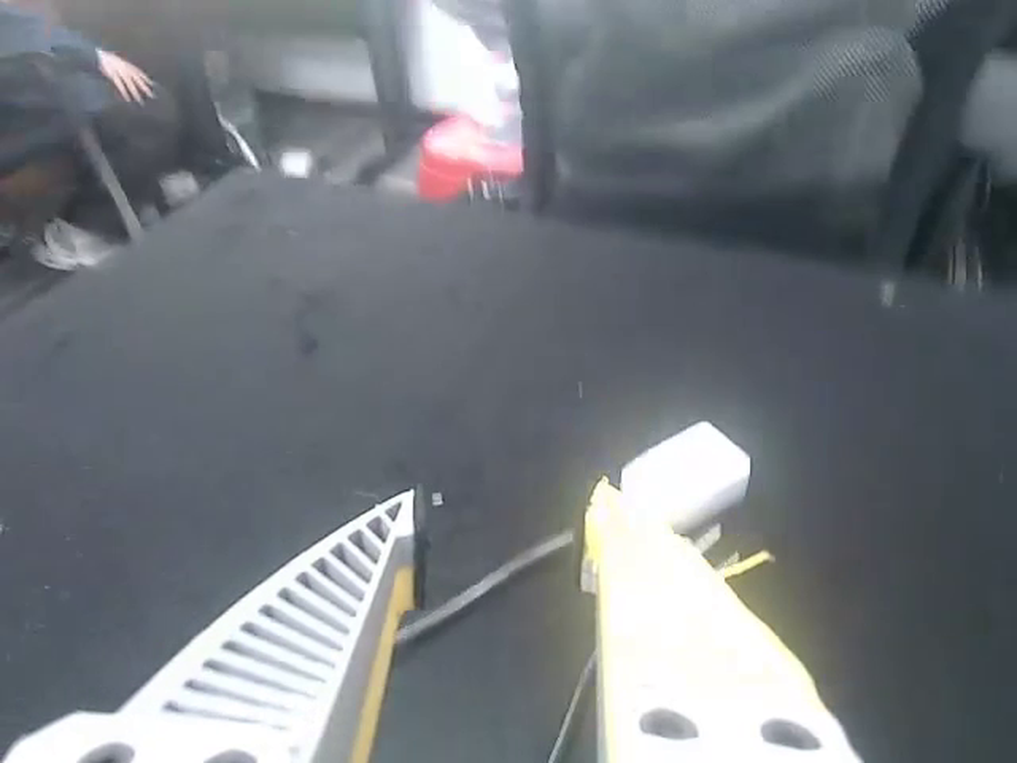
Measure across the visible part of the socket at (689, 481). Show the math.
Actual size: about 3.5 cm
Opposite edges: (665, 440), (712, 518)
Apparent size = sqrt((712 - 665)^2 + (518 - 440)^2) = 91 px
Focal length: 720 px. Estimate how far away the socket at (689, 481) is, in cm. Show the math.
Distance from the camera = focal length * actual size / apparent size = 720 * 3.5 / 91 = 27.7 cm
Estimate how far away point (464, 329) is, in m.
0.388
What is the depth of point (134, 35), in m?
1.398
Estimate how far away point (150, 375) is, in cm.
37.9
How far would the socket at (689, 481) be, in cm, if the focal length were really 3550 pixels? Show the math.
Distance from the camera = focal length * actual size / apparent size = 3550 * 3.5 / 91 = 136.5 cm
